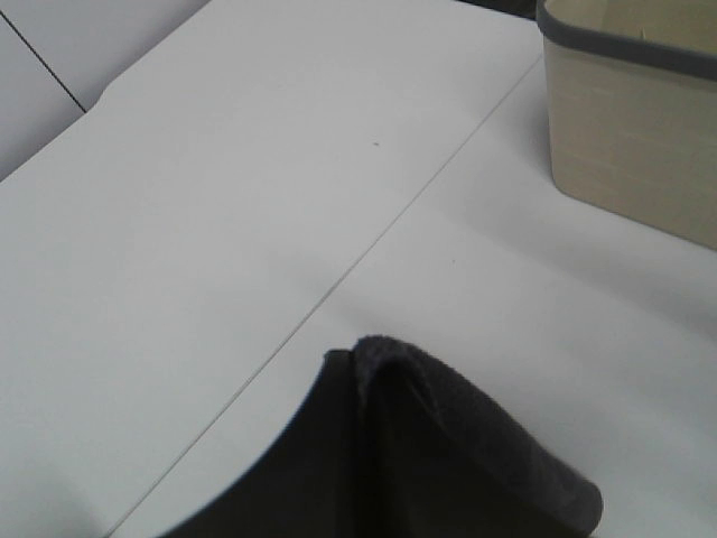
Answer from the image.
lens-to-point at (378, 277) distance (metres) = 0.585
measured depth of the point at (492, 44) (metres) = 0.736
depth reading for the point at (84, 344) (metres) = 0.638
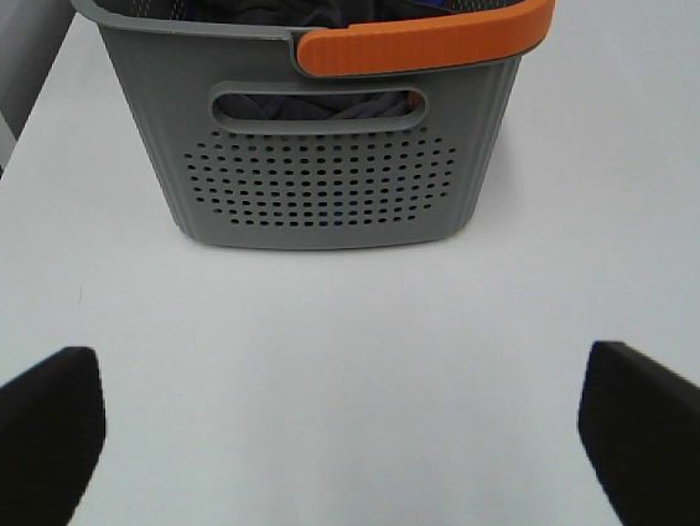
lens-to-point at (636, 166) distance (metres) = 0.512
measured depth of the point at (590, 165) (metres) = 0.513
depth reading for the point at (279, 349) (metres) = 0.408
